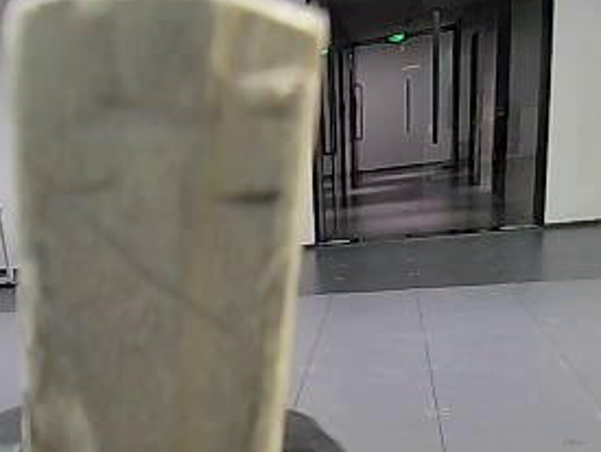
Q: distance from camera to the spot at (293, 221)?
A) 63 mm
B) 34 mm
A: A
Q: Compute the norm of the vector from the spot at (64, 245) to the spot at (175, 247). In millimeters, please.
A: 10 mm.
Q: What's the distance between the spot at (99, 57) and the spot at (191, 27) in millimeters?
A: 8 mm.
Q: How far is the spot at (191, 27) from where the picture was taken?
A) 59 mm
B) 88 mm
A: A
